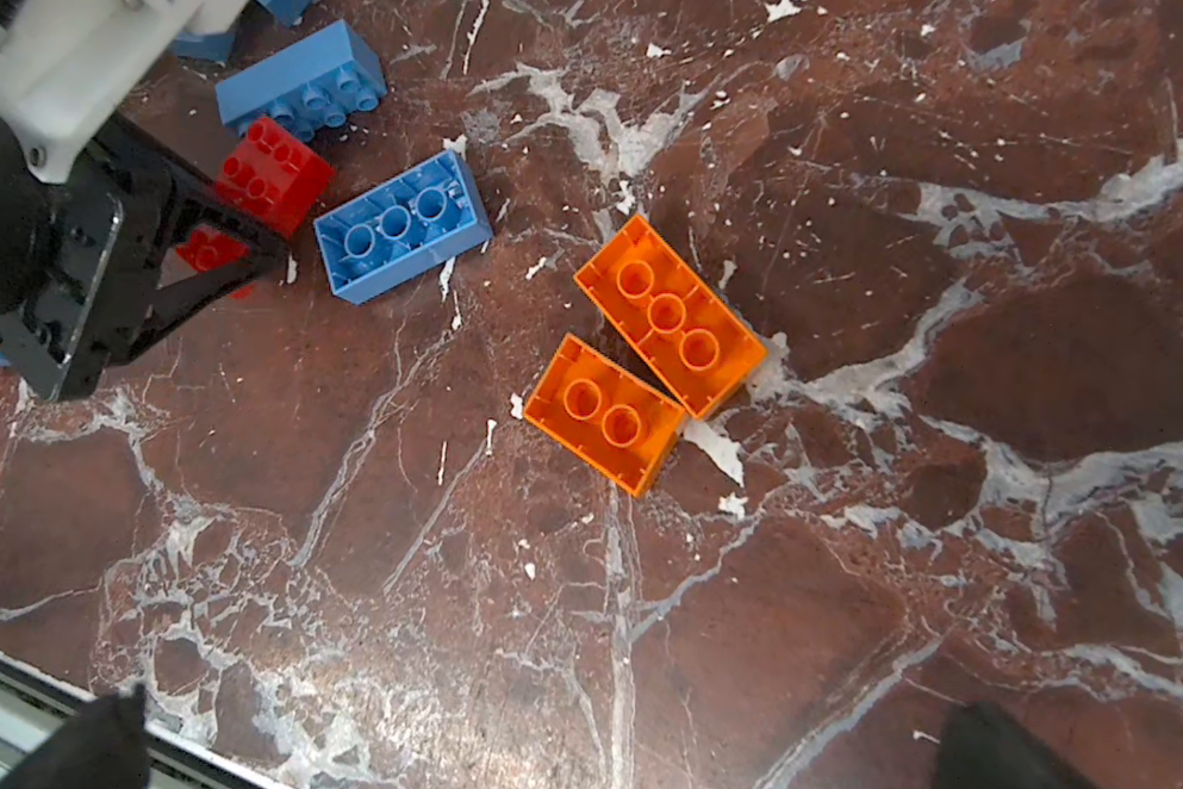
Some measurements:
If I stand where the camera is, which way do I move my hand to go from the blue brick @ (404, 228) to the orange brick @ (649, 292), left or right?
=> right
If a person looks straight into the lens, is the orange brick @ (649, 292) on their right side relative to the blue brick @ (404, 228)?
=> no
